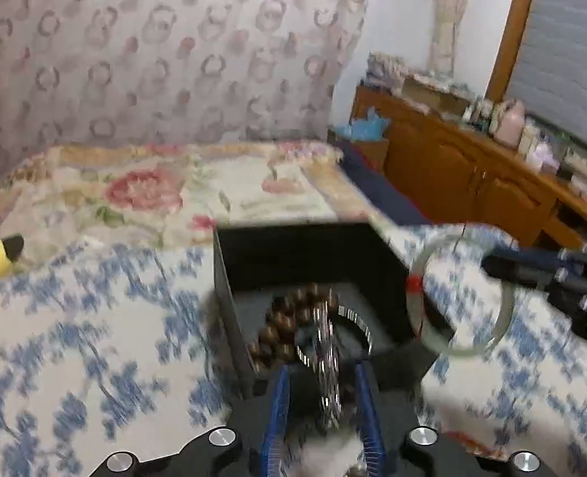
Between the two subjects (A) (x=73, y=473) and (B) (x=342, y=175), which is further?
(B) (x=342, y=175)

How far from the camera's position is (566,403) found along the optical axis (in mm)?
202

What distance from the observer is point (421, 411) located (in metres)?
0.196

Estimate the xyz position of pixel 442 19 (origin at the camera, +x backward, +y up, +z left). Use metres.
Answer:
(-1.702, 1.438, -0.885)

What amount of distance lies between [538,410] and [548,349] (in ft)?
0.287

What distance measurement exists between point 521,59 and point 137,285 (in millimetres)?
2144

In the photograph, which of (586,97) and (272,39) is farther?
(272,39)

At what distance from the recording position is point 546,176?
1.131 m

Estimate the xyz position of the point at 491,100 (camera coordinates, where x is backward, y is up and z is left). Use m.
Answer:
(-1.648, 0.855, -1.123)

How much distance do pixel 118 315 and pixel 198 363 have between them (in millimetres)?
78

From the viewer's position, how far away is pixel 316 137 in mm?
2230

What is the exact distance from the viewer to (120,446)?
0.149 m

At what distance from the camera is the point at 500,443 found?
0.173 m

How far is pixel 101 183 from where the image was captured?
3.251ft

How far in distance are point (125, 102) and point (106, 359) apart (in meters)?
1.893

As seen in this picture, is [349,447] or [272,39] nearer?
[349,447]

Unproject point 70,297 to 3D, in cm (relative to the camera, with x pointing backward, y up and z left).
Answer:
(-23.5, -4.1, 18.4)

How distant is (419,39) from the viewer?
2012 millimetres

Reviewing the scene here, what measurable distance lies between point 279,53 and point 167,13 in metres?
0.710

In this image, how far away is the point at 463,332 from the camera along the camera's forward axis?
10.41 inches

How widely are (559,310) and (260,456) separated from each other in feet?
0.492

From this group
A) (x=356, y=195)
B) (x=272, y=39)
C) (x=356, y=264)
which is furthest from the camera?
(x=272, y=39)

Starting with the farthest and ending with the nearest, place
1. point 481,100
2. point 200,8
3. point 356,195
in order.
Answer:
1. point 481,100
2. point 200,8
3. point 356,195
